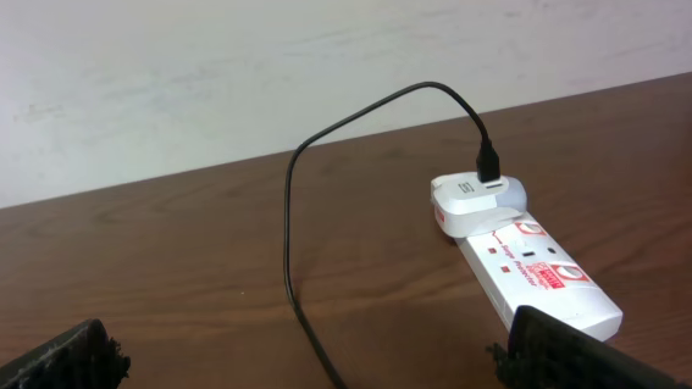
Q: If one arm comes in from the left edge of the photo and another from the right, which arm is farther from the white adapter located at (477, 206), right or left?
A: left
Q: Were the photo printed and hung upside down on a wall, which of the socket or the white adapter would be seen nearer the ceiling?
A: the socket
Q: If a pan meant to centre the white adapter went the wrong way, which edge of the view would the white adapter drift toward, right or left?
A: right
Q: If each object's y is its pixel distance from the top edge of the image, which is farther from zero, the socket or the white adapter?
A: the socket
